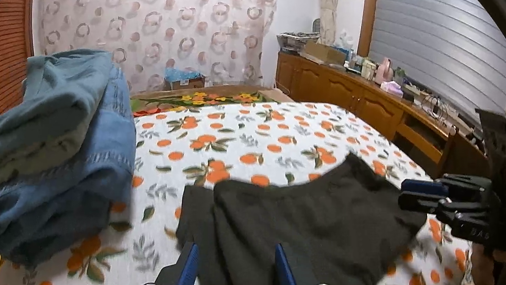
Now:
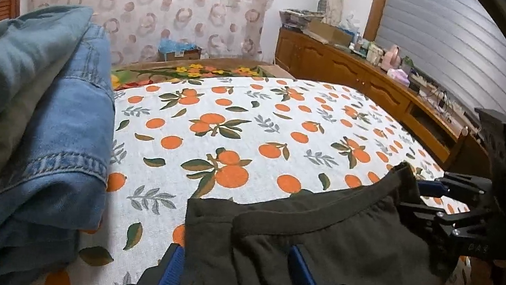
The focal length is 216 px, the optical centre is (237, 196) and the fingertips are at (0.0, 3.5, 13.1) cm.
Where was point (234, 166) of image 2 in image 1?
[220, 170]
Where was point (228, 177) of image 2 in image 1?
[215, 177]
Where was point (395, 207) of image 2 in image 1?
[344, 186]
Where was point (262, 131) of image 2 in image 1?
[244, 145]
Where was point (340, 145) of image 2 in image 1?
[309, 152]
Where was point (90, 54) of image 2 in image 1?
[116, 92]
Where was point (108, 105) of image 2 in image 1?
[132, 128]
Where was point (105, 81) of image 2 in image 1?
[128, 112]
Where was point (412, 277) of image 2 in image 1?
[361, 244]
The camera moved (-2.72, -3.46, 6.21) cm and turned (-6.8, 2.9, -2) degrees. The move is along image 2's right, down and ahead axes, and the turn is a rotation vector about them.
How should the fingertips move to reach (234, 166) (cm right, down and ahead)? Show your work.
Match in image 1: (220, 170)
Lens distortion: small
Corrected for the turn = (220, 170) rotated by (6.8, -2.9, 2) degrees = (210, 142)
Parallax in x = 210 - 234 = -24 px
Pixels from centre = 210 - 237 = -27 px
Depth = (focal length * move right - pixels from centre * move ahead) / parallax = (216 * (-2.72) - (-27) * 6.21) / (-24) = (-587.52 - (-167.67)) / (-24) = -419.85 / (-24) = 17.5 cm
Right of the camera = (x - centre x) * depth / focal length = (234 - 237) * 17.5 / 216 = -0.2 cm
Down from the camera = (y - centre y) * depth / focal length = (166 - 196) * 17.5 / 216 = -2.4 cm
Offset = (right, down, depth) - fingertips = (-0.2, -2.4, 17.5) - (0.0, 3.5, 13.1) = (-0.2, -5.9, 4.4) cm
Would the fingertips close on that exact spot? no
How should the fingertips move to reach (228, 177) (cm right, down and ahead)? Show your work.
Match in image 1: (215, 177)
Lens distortion: small
Corrected for the turn = (215, 177) rotated by (6.8, -2.9, 2) degrees = (205, 150)
Parallax in y = 150 - 177 = -27 px
Pixels from centre = 150 - 196 = -46 px
Depth = (focal length * move down - pixels from centre * move ahead) / parallax = (216 * (-3.46) - (-46) * 6.21) / (-27) = (-747.36 - (-285.66)) / (-27) = -461.7 / (-27) = 17.1 cm
Right of the camera = (x - centre x) * depth / focal length = (228 - 237) * 17.1 / 216 = -0.7 cm
Down from the camera = (y - centre y) * depth / focal length = (177 - 196) * 17.1 / 216 = -1.5 cm
Offset = (right, down, depth) - fingertips = (-0.7, -1.5, 17.1) - (0.0, 3.5, 13.1) = (-0.7, -5.0, 4.0) cm
Would the fingertips close on that exact spot? no
